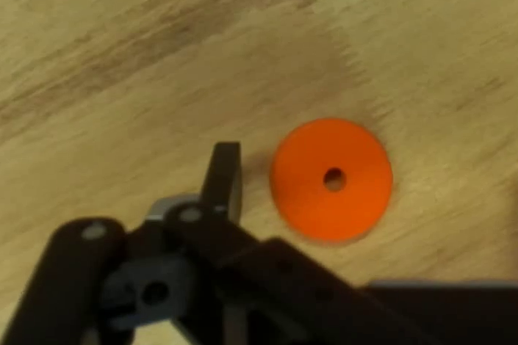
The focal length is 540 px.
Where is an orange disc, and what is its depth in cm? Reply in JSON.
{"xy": [331, 168], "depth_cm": 16.6}
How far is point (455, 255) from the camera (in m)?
0.17
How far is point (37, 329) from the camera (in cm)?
8.3
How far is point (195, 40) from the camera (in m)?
0.17
